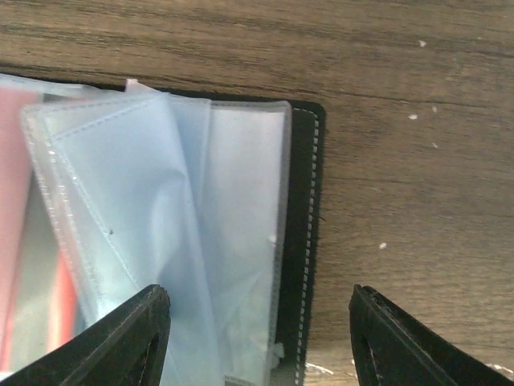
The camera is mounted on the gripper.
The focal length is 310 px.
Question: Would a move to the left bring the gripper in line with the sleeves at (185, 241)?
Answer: Yes.

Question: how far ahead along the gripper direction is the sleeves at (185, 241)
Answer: 1.4 cm.

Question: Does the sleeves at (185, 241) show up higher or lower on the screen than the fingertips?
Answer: Higher.

